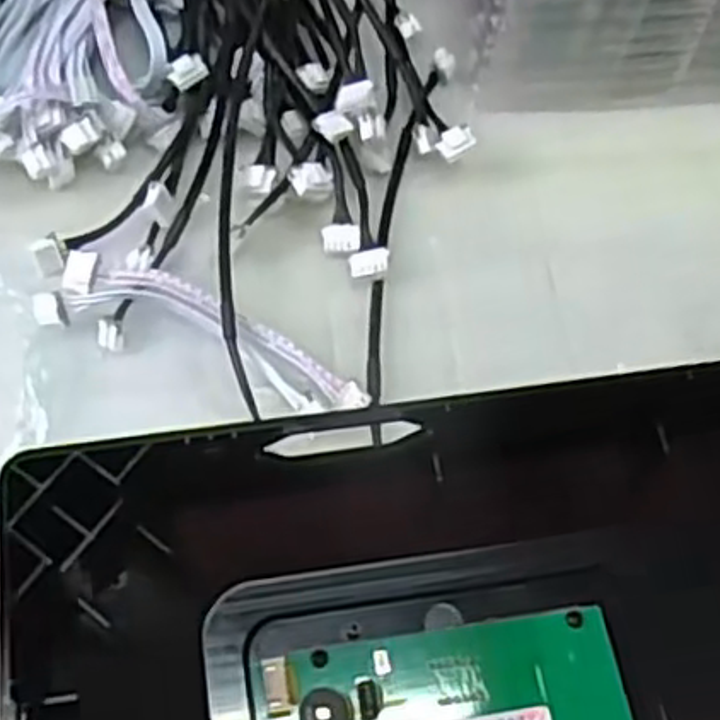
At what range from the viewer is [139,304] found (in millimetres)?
361

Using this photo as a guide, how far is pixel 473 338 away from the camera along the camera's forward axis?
0.380m

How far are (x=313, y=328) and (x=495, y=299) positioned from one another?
0.227 ft

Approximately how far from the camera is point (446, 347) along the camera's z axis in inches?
14.87

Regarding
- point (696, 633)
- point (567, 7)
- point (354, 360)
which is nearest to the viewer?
point (696, 633)

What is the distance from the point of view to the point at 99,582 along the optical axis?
312mm

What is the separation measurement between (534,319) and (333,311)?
0.074 m

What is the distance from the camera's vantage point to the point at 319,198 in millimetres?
394

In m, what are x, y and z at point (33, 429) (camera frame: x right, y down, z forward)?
(-0.108, 0.023, 0.340)

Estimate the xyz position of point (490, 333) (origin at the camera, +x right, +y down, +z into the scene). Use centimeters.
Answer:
(4.7, -1.0, 38.2)

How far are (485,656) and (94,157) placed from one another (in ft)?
0.761

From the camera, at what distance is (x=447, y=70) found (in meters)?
0.427

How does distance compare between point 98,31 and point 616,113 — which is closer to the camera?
point 98,31

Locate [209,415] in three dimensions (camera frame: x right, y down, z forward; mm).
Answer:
(-52, 19, 357)

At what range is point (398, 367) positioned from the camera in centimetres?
37.3

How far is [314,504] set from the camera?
35.2 centimetres

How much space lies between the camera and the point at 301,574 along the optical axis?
343 mm

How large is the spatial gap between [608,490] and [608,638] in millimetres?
54

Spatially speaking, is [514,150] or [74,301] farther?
[514,150]

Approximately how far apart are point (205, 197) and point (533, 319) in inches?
5.08

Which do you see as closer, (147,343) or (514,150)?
(147,343)

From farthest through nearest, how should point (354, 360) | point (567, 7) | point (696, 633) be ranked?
point (567, 7) → point (354, 360) → point (696, 633)

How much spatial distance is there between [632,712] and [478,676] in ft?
0.151
